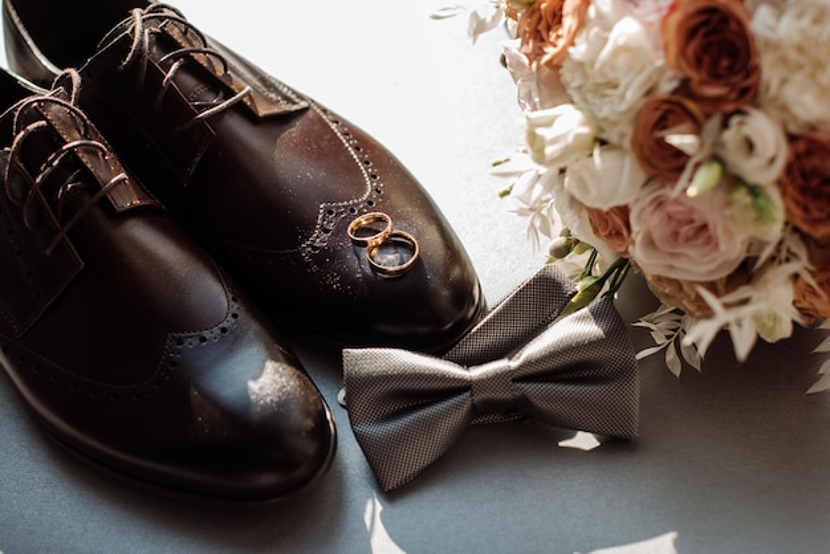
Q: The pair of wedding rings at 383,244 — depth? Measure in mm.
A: 700
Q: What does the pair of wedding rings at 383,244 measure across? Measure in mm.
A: 19
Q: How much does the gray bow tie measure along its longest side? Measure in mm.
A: 119
